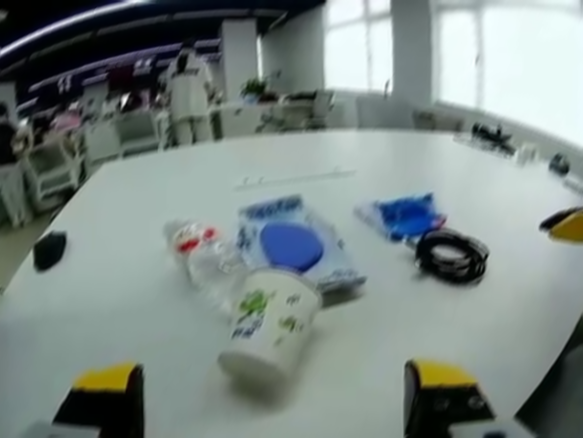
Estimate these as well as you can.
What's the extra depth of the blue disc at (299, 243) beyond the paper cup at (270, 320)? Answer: 0.17 metres
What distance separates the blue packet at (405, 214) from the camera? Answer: 0.43 metres
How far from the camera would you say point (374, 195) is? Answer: 0.54 metres
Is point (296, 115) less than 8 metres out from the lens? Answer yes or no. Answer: Yes
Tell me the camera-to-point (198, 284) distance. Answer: 0.29 metres
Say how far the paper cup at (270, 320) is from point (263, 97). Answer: 3.81 metres
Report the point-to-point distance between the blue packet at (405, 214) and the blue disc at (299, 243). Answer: 0.19 metres
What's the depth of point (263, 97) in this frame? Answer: 3.57 metres
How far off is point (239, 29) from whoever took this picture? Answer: 5.14 metres
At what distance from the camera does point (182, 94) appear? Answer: 2.41 metres
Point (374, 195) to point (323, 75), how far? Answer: 4.99 metres
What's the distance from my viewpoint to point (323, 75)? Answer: 4.75 metres
